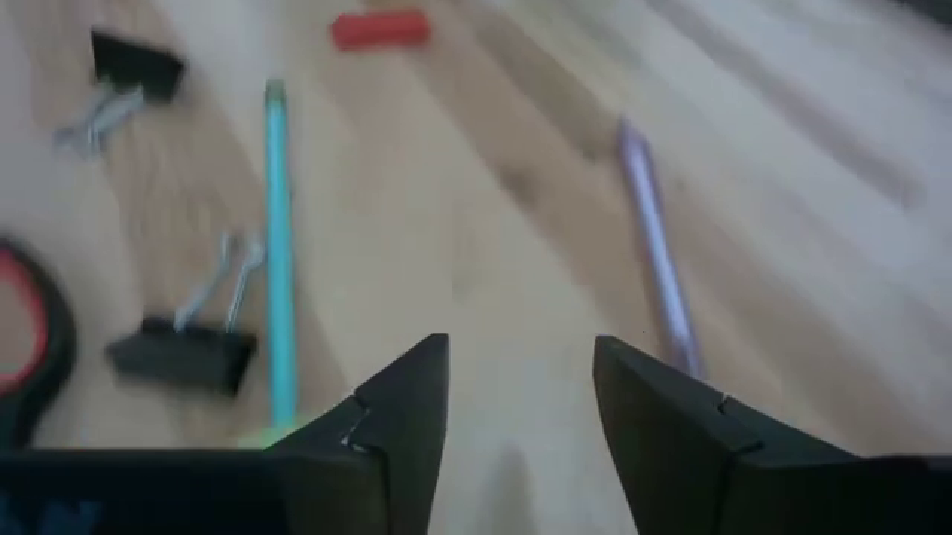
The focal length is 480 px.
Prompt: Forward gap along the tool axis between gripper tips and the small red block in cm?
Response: 17.4 centimeters

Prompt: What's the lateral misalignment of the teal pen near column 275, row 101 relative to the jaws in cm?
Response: left: 9.8 centimeters

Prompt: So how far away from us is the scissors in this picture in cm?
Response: 12.7 centimeters

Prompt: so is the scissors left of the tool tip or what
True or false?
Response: true

